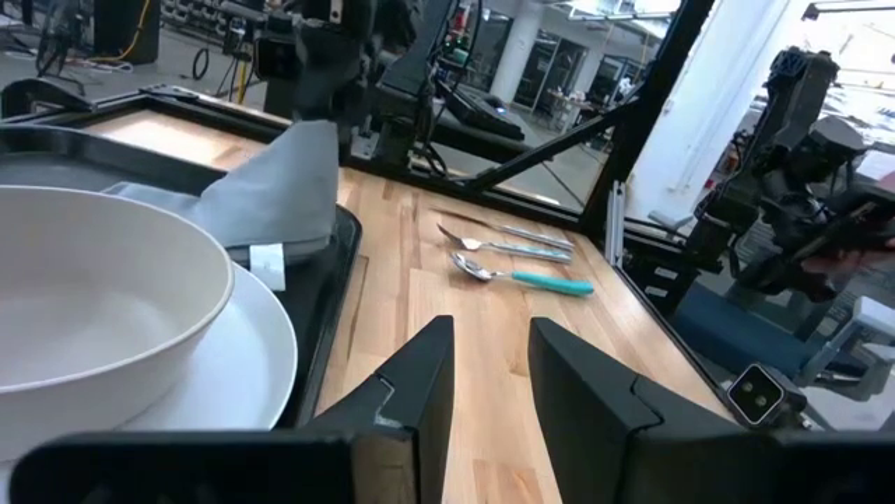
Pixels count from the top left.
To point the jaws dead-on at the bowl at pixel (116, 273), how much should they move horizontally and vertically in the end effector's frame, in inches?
8.9 inches left; 2.1 inches down
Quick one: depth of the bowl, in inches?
11.3 inches
